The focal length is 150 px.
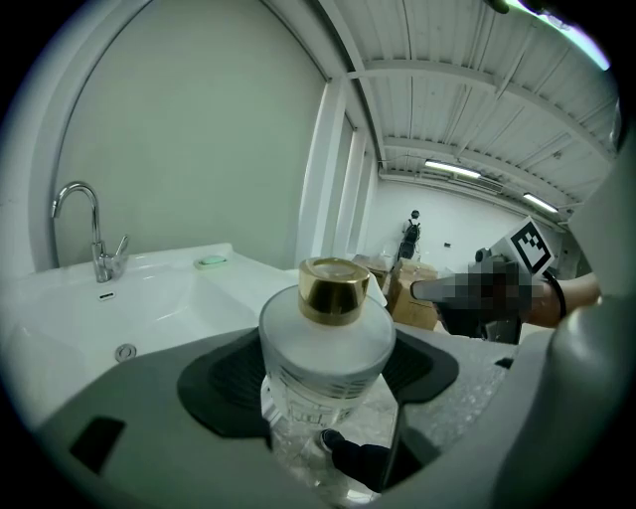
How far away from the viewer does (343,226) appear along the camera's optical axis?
2354mm

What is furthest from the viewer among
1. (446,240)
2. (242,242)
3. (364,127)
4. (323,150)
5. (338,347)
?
(446,240)

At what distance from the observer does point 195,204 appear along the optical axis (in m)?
0.579

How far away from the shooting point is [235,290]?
1.297 feet

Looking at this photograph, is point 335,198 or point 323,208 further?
point 335,198

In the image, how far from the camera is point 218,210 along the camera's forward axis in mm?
699

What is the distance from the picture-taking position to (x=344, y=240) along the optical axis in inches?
94.01

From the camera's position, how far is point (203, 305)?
0.391 m

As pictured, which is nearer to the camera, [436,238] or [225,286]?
[225,286]

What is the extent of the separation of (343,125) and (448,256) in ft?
13.855

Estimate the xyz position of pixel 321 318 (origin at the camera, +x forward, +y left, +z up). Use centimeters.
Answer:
(7.1, -0.1, -3.2)

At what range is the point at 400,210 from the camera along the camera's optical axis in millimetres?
3801

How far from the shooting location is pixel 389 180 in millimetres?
3791

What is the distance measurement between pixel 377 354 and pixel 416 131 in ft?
11.374

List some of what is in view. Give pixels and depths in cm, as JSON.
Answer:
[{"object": "gold cap", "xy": [334, 288], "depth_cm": 6.6}]

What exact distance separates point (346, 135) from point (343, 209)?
1.128 m

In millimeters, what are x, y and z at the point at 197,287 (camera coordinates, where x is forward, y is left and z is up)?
(406, 401, -111)

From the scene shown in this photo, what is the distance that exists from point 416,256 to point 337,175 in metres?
3.288
